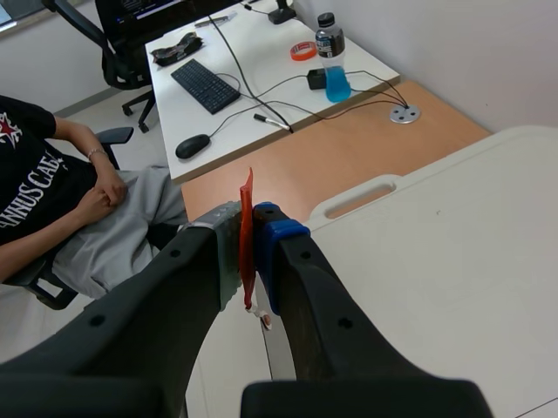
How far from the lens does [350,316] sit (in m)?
0.068

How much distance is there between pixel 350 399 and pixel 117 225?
1155 millimetres

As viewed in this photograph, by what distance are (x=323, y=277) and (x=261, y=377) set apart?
0.308 metres

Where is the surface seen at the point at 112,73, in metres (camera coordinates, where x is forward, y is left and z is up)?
(2.369, 1.200, 0.940)

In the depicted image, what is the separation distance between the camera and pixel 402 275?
1.215ft

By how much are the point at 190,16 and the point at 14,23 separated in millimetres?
2348

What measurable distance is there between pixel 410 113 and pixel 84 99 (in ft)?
10.298

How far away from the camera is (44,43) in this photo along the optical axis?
8.791 ft

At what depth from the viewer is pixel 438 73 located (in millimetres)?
824

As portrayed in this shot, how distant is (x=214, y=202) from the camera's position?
84.0 centimetres

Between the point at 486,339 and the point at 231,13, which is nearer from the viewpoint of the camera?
the point at 486,339

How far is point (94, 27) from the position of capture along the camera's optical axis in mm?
2189

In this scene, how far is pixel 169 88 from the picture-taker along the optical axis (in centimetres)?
127.8

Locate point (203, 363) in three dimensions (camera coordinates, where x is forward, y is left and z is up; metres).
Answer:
(0.366, 0.087, -0.169)

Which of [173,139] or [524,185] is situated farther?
[173,139]

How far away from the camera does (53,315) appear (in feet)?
5.369

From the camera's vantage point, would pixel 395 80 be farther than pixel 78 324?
Yes

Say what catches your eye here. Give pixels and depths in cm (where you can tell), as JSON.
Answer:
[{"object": "person", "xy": [51, 200], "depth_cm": 106.5}, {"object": "keyboard", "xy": [207, 85], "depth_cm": 117.7}, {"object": "white desk", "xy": [188, 109], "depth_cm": 113.9}, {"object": "mouse", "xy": [192, 145], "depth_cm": 96.1}, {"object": "orange handle", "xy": [248, 204]}]
